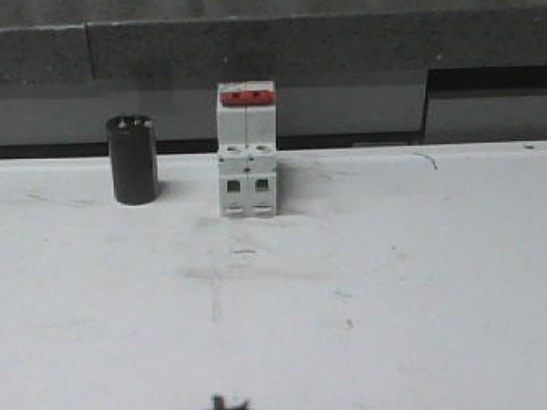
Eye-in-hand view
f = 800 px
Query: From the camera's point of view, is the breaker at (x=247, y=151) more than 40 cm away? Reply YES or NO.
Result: YES
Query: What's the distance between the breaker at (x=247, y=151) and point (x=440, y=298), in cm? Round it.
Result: around 14 cm
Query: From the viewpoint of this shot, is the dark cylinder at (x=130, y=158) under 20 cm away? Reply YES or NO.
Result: NO
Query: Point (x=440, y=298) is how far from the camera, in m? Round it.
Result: around 0.42 m
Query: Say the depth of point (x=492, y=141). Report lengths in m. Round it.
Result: around 0.58 m
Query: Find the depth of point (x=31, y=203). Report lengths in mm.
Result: around 517 mm
